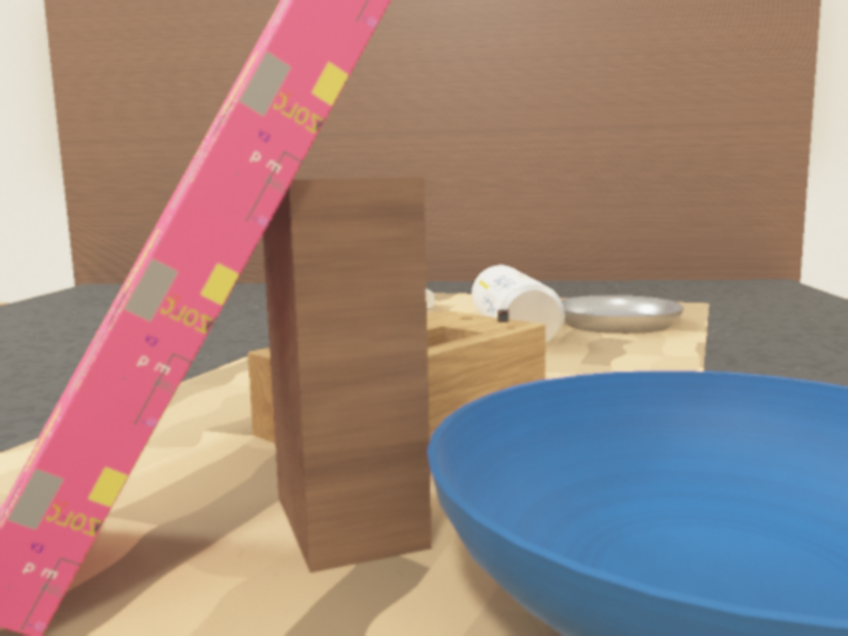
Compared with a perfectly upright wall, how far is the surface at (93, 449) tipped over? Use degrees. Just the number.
0
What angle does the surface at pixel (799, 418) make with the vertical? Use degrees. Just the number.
28
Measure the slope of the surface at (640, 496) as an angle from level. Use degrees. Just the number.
28
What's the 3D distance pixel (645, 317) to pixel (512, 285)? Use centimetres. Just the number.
12.4
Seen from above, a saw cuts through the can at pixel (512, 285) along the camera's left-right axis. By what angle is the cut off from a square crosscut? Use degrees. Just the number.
6
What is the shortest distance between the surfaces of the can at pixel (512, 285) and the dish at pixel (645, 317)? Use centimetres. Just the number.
1.9
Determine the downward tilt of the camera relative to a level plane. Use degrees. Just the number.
11
